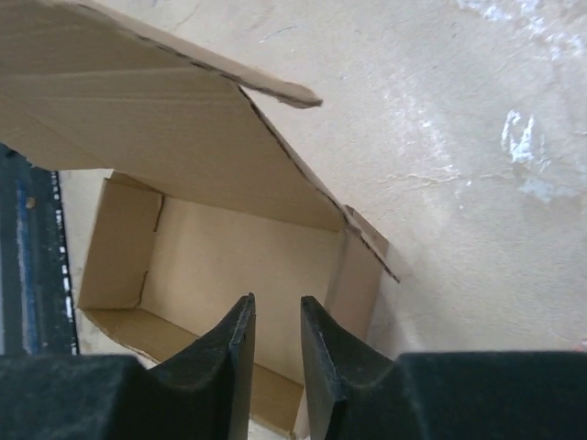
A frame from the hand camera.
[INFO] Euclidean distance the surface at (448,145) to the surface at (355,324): 3.9in
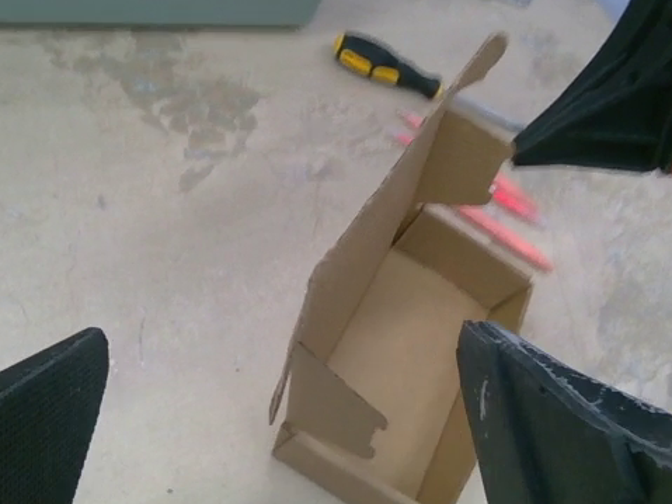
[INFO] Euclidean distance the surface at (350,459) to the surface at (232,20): 13.9in
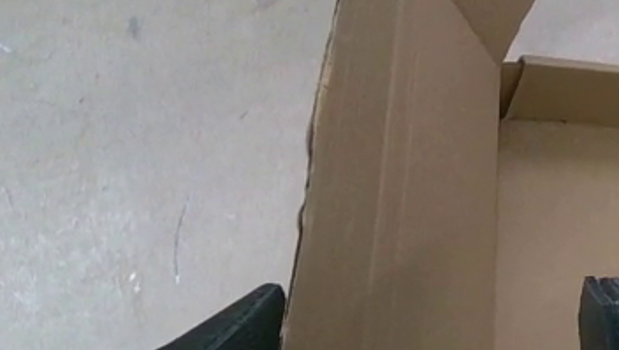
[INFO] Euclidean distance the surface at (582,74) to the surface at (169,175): 6.8in
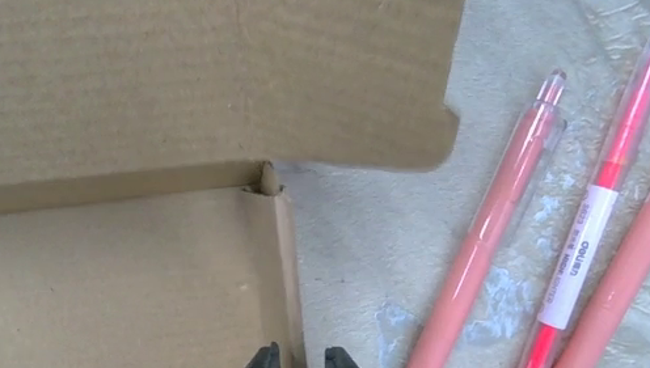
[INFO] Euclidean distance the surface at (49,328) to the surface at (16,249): 1.1in
